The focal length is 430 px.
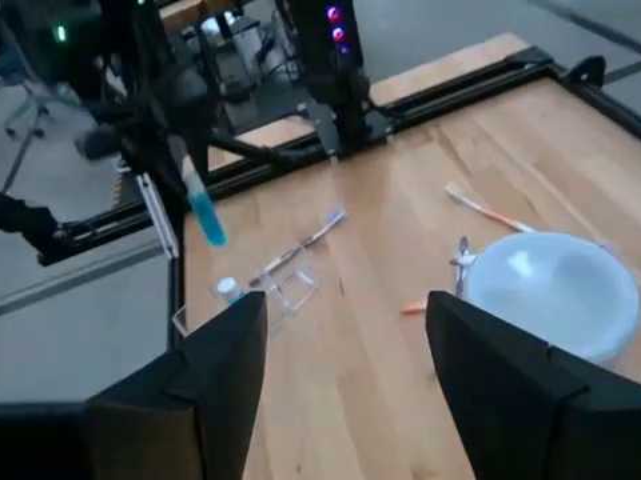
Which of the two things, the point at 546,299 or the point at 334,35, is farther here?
the point at 334,35

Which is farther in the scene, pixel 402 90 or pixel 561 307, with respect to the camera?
pixel 402 90

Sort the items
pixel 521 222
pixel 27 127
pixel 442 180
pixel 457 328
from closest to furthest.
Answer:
pixel 457 328 → pixel 521 222 → pixel 442 180 → pixel 27 127

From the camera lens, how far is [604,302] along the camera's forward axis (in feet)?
0.902

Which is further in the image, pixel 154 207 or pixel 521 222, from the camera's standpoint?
pixel 154 207

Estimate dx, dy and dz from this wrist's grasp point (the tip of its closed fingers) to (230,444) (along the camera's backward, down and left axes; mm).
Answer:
(36, 17, 24)

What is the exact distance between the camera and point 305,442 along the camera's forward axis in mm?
477

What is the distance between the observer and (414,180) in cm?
70.0

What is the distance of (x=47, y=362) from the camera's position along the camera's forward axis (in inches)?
69.89

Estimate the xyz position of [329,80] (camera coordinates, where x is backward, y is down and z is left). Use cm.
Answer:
(-66.9, -24.7, -1.3)

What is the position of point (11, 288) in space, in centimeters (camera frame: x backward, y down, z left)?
(-215.9, 24.8, 157.2)

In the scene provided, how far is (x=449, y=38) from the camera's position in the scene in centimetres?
265.4

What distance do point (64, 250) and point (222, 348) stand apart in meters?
0.872

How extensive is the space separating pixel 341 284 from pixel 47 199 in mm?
2702

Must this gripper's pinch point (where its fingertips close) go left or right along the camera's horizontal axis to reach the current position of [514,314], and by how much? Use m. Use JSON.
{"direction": "right", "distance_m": 0.118}

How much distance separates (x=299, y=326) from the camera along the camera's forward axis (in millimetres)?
578

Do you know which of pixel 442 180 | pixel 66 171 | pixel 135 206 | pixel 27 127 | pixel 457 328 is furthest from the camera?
pixel 27 127

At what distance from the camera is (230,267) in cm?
68.5

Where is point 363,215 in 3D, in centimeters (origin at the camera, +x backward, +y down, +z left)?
(-67.9, -3.9, -6.7)

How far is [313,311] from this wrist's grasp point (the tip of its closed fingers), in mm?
485

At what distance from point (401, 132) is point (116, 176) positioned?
90.34 inches

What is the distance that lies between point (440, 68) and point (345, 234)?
1.522ft

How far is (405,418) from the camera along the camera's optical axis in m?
0.465

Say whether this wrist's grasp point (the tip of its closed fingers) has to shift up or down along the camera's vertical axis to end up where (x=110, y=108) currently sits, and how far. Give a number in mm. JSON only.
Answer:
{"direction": "up", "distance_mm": 138}

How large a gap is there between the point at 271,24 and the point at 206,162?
112.88 inches

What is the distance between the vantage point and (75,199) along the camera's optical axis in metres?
2.564

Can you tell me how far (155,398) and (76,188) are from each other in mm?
3007
